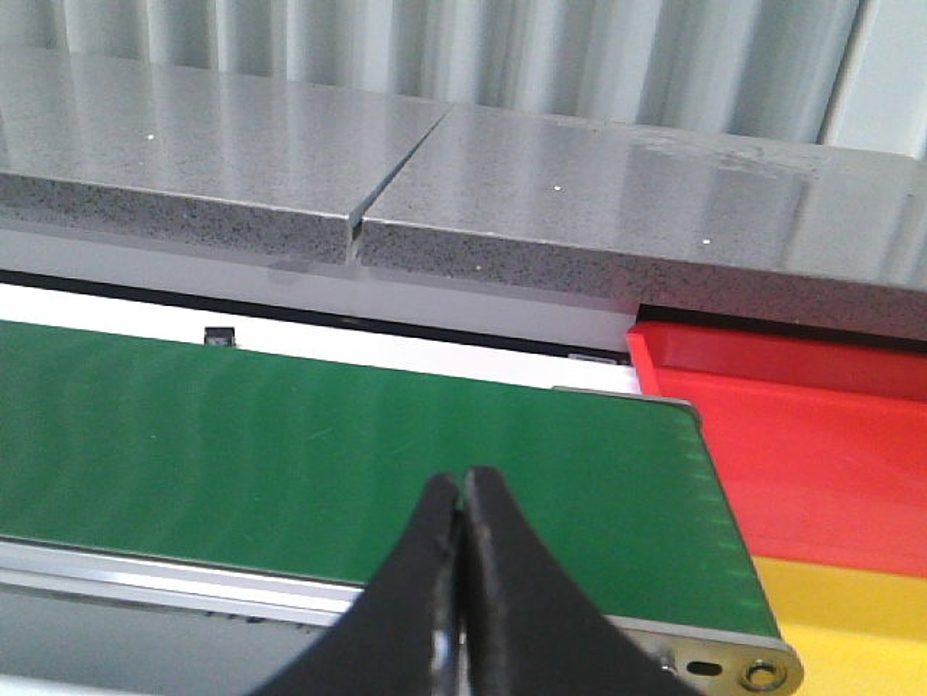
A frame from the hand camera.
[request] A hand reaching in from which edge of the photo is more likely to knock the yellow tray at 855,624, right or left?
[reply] right
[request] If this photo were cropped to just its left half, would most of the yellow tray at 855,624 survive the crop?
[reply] no
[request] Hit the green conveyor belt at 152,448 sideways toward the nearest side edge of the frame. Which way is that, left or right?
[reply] left
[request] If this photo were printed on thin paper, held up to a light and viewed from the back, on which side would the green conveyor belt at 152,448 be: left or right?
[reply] right
